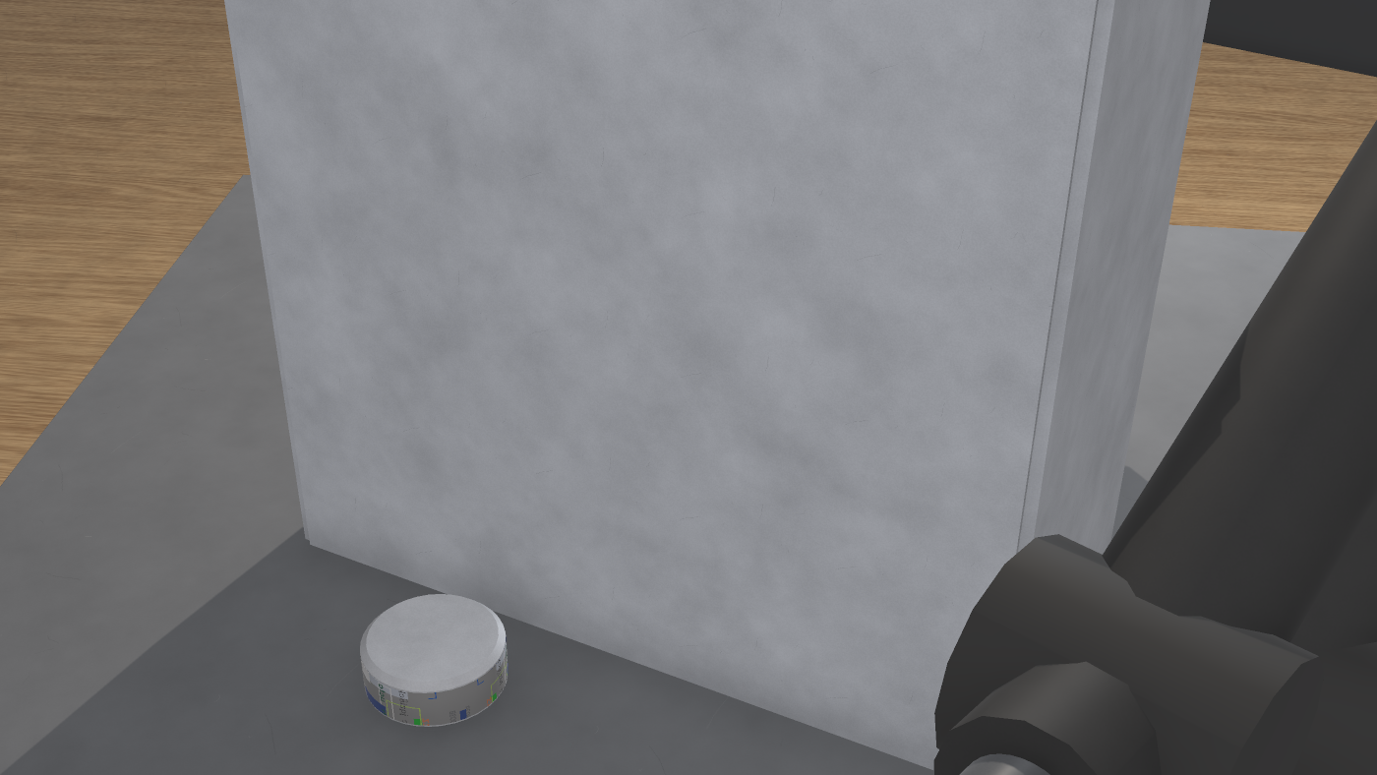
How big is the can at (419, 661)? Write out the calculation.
True size ≈ 8.2 cm
Edge pixels: (362, 669), (505, 651)
Size in the image = sqrt((505 - 362)^2 + (669 - 651)^2) = 144 px
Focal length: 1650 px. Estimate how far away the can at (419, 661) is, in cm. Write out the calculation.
Distance from the camera = focal length * true size / size in the image = 1650 * 8.2 / 144 = 94.0 cm
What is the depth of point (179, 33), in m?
3.986
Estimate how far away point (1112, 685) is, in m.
0.531
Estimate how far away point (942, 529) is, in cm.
83.9
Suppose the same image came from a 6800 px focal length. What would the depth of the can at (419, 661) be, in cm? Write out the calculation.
Distance from the camera = focal length * true size / size in the image = 6800 * 8.2 / 144 = 387.2 cm
